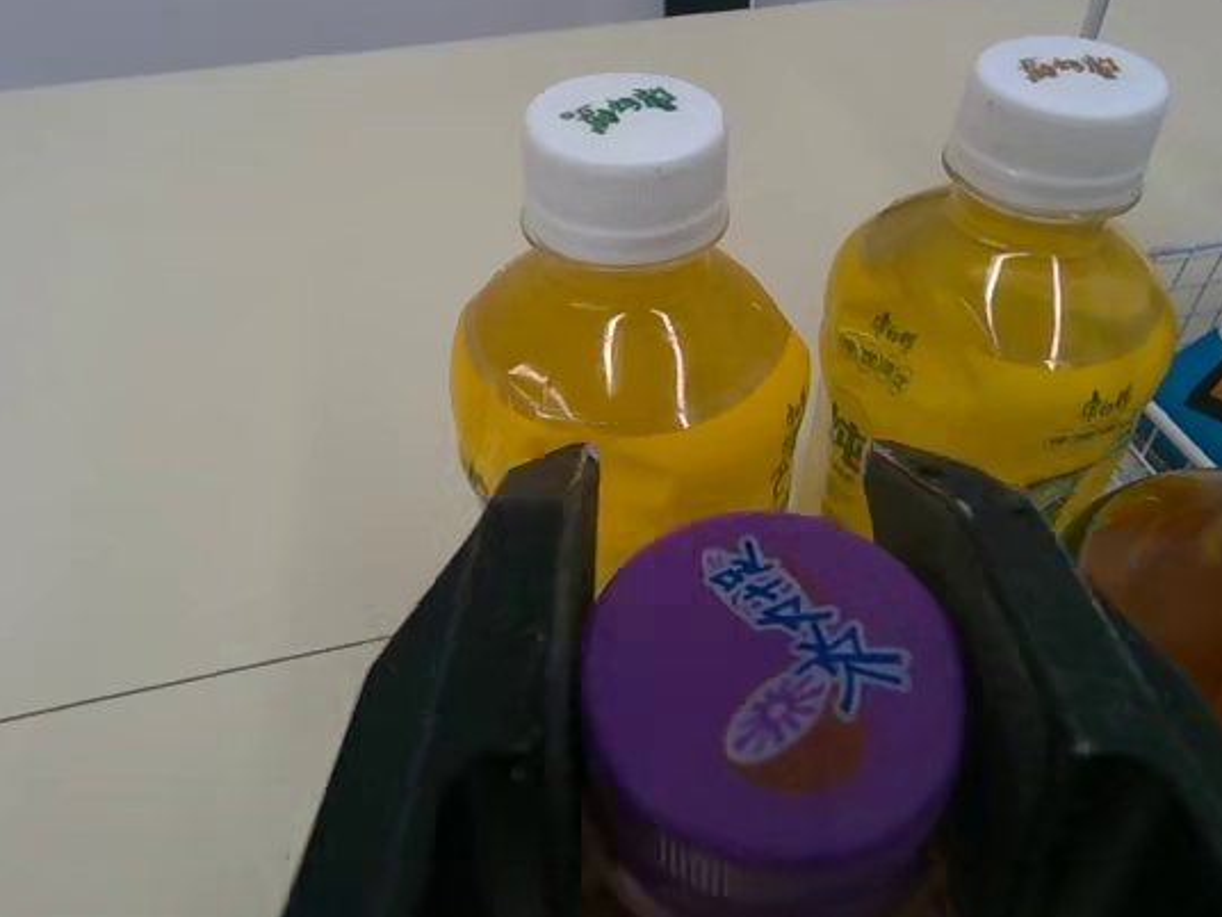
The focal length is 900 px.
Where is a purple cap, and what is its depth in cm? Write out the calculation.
Pixel: (774, 676)
Opposite edges: (584, 717), (960, 725)
Apparent size = √((960 − 584)² + (725 − 717)²) = 376 px
Real size ≈ 2.7 cm
Distance = focal length × real size ÷ apparent size = 900 × 2.7 ÷ 376 = 6.5 cm
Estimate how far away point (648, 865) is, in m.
0.06
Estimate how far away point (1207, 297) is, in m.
0.29
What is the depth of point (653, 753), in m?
0.06
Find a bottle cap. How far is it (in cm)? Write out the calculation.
Pixel: (1061, 112)
Opposite edges: (963, 97), (1149, 154)
Apparent size = √((1149 − 963)² + (154 − 97)²) = 195 px
Real size ≈ 2.8 cm
Distance = focal length × real size ÷ apparent size = 900 × 2.8 ÷ 195 = 12.9 cm
